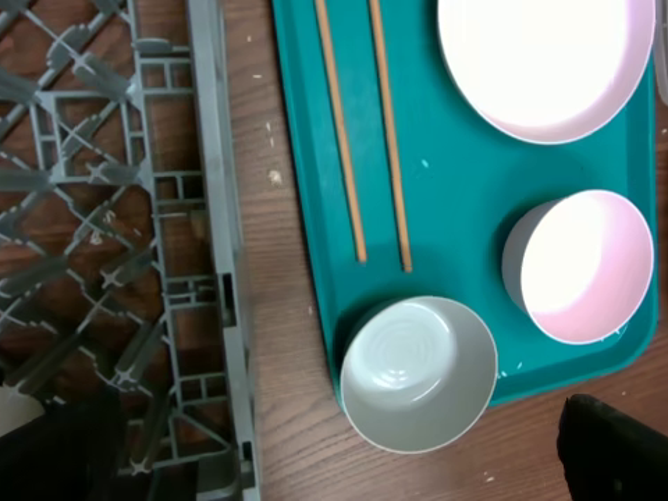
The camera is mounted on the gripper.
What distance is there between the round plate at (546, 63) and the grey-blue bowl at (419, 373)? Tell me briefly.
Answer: I get 0.268 meters.
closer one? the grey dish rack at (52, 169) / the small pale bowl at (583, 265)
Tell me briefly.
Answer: Pretty sure it's the grey dish rack.
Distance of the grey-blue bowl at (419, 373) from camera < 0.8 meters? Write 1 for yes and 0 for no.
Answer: 1
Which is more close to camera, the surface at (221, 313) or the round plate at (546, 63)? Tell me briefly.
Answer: Closer: the surface at (221, 313)
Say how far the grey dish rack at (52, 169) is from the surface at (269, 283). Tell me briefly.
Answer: Estimated: 0.158 meters.
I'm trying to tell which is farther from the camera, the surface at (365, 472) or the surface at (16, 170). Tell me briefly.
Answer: The surface at (365, 472).
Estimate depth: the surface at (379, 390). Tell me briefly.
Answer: The depth is 0.363 meters.
